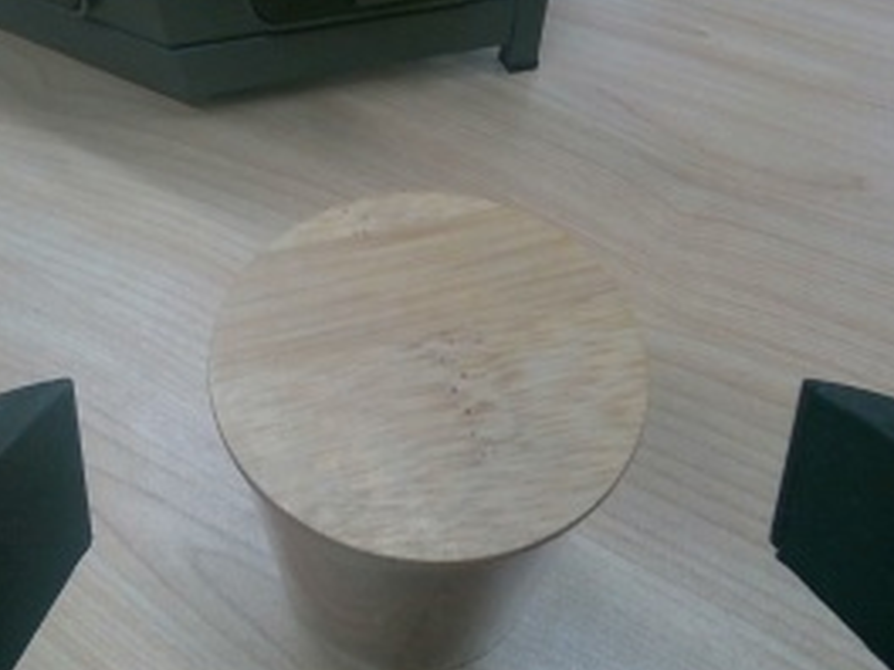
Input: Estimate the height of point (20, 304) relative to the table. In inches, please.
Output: 0.0 inches
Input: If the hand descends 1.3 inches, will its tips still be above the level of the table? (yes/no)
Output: yes
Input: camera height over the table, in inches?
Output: 6.9 inches
